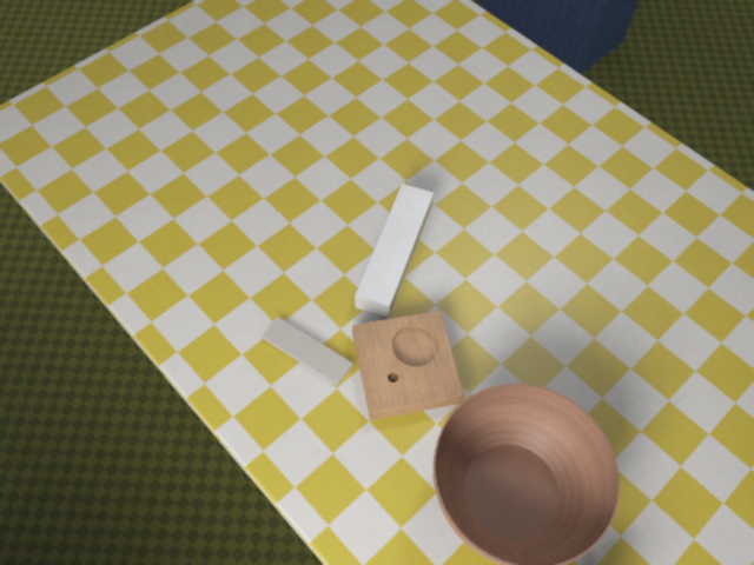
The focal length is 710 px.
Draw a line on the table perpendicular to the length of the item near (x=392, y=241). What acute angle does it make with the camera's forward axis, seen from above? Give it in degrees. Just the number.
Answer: 71
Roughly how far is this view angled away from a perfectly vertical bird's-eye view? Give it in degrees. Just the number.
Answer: 30
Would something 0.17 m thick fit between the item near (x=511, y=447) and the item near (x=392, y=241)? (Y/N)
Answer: N
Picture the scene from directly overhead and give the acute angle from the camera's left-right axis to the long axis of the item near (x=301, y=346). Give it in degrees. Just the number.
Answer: 34
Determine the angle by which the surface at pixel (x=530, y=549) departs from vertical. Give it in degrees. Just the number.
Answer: 42
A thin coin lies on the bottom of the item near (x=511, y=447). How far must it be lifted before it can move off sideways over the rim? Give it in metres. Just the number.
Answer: 0.06
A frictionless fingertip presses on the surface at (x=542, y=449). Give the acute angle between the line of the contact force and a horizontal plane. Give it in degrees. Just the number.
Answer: 46
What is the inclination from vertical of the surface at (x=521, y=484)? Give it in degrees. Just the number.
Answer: 90
